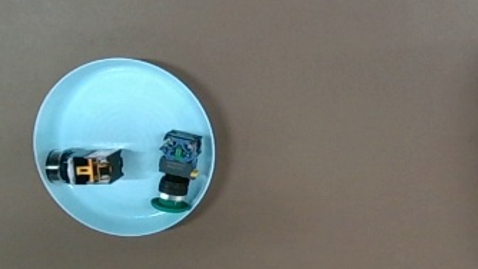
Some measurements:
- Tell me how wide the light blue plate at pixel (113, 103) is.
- 0.184 meters
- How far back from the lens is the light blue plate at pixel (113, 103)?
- 0.571 meters
